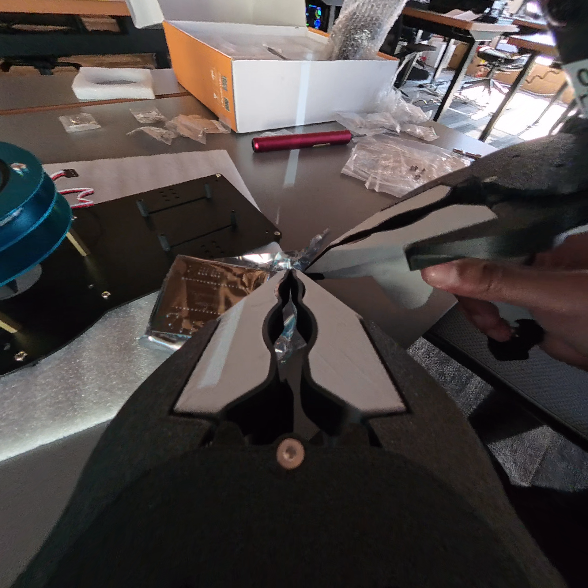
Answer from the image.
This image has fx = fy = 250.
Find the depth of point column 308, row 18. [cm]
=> 443 cm
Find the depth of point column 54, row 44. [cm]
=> 83 cm
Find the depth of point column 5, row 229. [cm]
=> 13 cm
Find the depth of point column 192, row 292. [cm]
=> 17 cm
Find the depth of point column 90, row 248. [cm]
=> 21 cm
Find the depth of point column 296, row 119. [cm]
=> 43 cm
